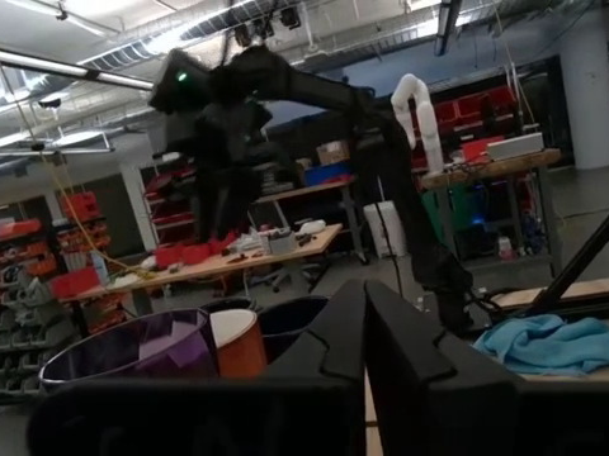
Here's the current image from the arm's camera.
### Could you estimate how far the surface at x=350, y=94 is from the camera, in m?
0.637 meters

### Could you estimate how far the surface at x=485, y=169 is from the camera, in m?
2.160 meters

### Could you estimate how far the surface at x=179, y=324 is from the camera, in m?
0.276 meters

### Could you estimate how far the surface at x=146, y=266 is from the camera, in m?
2.980 meters

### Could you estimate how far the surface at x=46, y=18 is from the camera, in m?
3.507 meters

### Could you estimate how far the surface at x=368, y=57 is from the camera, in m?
5.068 meters

